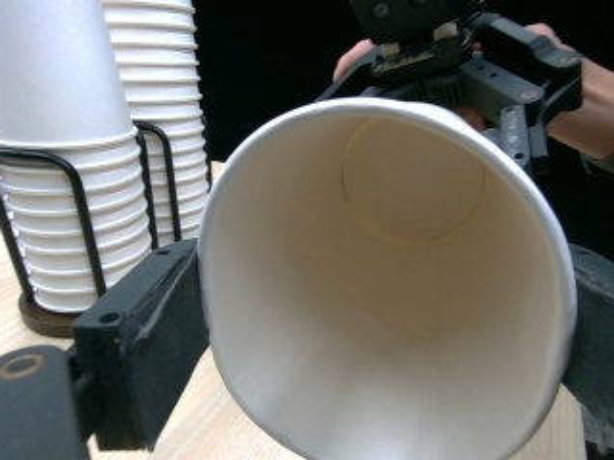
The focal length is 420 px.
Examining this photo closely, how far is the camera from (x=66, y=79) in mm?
252

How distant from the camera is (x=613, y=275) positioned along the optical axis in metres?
0.07

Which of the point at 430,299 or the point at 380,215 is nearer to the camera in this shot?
the point at 430,299

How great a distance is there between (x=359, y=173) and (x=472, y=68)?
73 mm

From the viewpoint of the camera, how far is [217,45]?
797 mm

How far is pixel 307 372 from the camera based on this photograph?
0.11 metres

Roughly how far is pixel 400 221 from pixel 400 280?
0.086ft

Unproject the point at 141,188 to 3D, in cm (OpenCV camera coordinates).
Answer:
(-12.1, -3.0, 31.2)

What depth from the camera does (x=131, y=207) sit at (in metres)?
0.30

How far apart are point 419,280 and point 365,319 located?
2.7 cm

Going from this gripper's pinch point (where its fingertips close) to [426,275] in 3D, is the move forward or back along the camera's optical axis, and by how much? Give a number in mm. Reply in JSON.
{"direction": "forward", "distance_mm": 33}

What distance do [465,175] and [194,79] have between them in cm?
29.1

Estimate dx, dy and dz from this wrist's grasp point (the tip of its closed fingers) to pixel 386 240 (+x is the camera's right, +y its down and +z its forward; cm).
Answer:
(1.5, -0.3, 4.9)

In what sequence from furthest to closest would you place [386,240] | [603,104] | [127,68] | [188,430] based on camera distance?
[127,68] → [603,104] → [188,430] → [386,240]

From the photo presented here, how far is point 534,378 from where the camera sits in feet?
0.26

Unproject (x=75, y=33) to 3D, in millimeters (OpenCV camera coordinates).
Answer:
(-135, -115, 250)

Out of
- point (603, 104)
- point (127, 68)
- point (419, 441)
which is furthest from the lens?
point (127, 68)

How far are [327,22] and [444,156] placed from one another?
2.116ft

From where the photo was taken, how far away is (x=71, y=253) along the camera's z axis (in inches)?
11.15

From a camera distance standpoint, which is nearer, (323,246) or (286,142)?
(286,142)

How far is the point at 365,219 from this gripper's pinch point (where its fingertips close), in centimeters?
5.2

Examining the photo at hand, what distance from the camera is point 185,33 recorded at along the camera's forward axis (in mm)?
344

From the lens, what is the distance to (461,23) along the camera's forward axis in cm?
18.3

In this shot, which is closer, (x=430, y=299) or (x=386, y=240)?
(x=430, y=299)

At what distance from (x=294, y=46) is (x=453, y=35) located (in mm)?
609

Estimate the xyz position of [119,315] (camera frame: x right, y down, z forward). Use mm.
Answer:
(-30, 14, 69)

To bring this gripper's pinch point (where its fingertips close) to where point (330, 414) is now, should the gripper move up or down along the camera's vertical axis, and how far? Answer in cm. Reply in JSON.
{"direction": "down", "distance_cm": 3.7}
